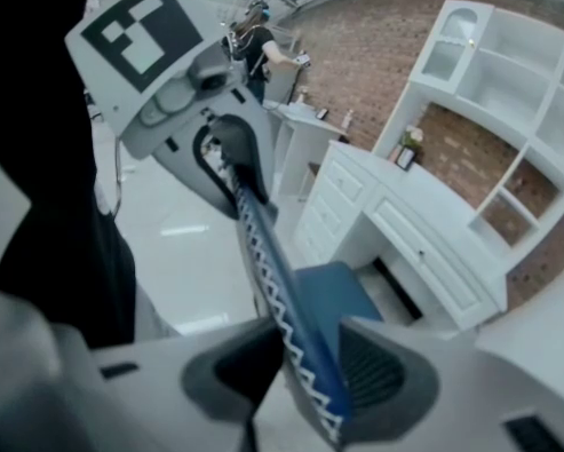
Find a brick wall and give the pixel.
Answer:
[362, 61]

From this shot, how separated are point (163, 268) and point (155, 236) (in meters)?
0.28

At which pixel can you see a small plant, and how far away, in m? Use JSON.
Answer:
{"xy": [412, 140], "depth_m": 0.859}

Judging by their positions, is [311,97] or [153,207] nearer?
[153,207]

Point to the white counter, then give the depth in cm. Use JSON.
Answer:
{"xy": [426, 238], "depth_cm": 44.9}

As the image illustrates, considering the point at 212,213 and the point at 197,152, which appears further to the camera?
the point at 212,213

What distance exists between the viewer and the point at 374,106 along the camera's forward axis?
1.21 meters

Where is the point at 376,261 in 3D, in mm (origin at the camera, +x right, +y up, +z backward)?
(794, -297, -1279)

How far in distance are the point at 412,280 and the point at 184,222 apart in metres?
1.72

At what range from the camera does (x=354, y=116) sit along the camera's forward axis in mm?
1427

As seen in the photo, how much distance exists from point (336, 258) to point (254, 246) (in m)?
0.89

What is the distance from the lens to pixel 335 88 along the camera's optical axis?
62.76 inches

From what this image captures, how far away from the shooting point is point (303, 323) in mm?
86

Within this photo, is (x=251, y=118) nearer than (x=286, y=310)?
No

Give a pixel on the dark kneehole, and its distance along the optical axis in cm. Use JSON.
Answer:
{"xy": [395, 280], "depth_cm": 112.3}

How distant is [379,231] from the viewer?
937mm

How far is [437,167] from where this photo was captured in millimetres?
826

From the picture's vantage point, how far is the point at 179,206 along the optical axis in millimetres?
1305

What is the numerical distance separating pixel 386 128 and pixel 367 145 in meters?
0.50

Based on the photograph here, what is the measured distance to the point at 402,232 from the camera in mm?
532

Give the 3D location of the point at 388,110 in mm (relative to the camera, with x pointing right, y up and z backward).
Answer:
(836, 980, -1103)
